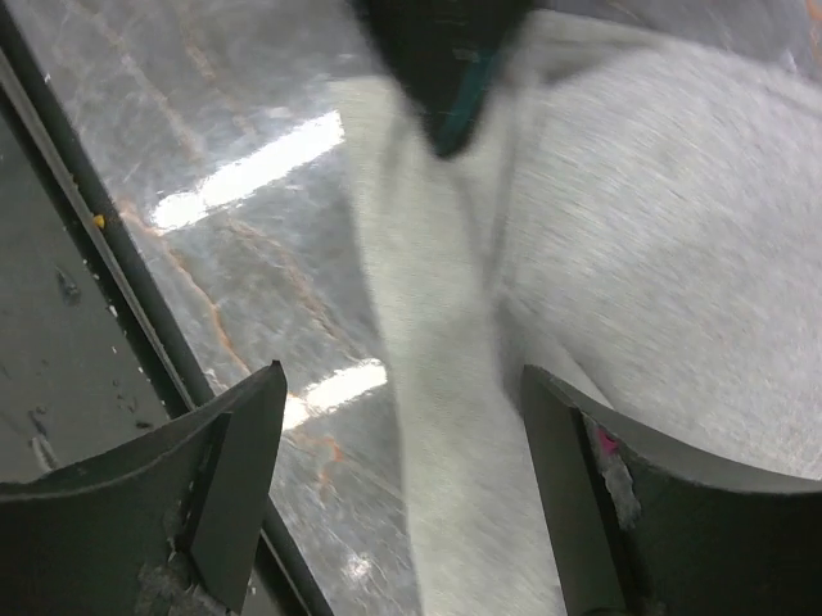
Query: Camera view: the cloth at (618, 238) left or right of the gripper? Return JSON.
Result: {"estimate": "right"}
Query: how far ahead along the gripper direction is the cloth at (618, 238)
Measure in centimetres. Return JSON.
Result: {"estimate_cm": 8.1}
